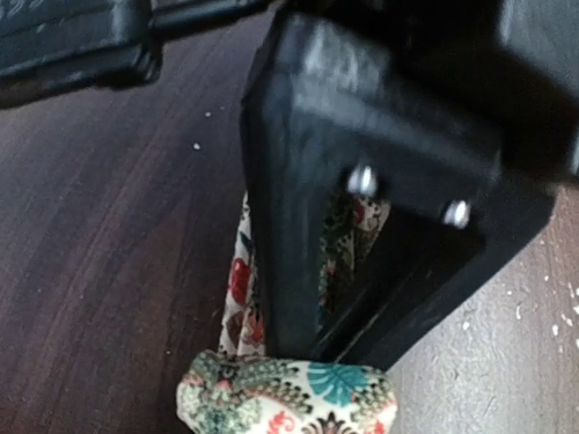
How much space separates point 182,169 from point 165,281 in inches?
2.04

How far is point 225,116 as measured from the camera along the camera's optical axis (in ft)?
0.587

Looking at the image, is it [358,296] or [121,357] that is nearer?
[358,296]

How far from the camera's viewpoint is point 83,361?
112mm

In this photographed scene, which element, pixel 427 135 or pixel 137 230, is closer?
pixel 427 135

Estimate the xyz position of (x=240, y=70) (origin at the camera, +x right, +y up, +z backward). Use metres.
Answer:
(-0.027, 0.080, -0.201)

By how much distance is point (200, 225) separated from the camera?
14.5 cm

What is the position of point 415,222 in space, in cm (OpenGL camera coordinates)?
(2.7, -0.1, -7.9)

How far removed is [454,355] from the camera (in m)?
0.118

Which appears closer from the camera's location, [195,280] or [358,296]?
[358,296]

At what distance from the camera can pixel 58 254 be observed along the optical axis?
0.443ft

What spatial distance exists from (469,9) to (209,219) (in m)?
0.121

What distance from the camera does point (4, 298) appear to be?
0.123m

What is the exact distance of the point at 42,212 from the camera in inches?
5.73

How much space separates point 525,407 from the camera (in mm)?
106

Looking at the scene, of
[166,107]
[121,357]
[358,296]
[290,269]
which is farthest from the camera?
[166,107]

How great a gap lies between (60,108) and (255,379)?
18.9 centimetres

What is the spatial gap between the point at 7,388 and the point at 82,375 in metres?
0.032

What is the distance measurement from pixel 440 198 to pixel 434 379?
8.1 centimetres

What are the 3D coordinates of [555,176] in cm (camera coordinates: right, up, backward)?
(4.2, 0.7, -5.2)

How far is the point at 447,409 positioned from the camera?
0.108m

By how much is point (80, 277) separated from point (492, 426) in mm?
155

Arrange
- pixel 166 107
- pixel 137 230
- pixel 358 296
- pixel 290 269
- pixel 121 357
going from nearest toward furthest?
pixel 290 269 → pixel 358 296 → pixel 121 357 → pixel 137 230 → pixel 166 107
